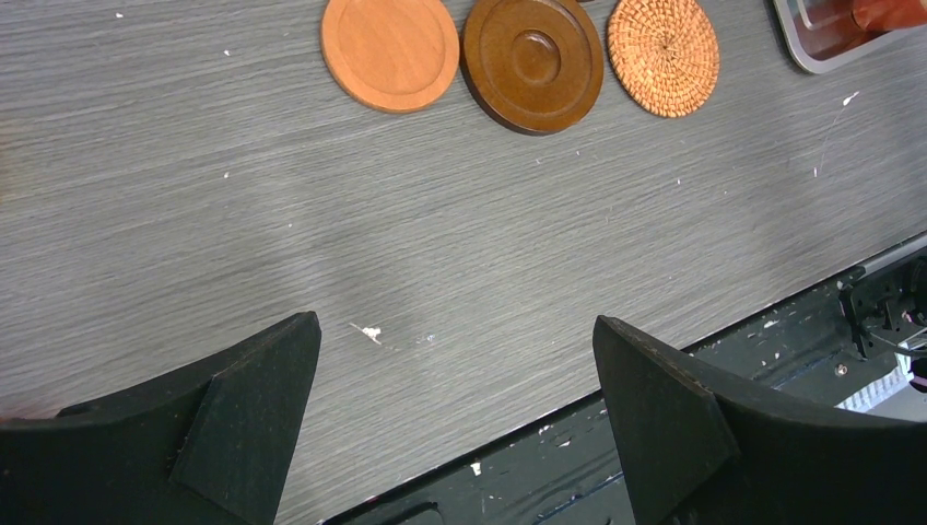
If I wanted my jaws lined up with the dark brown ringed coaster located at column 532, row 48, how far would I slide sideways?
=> Right: 2.1 inches.
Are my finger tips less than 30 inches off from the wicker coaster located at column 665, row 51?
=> Yes.
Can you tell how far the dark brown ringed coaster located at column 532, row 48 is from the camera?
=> Approximately 13.2 inches.
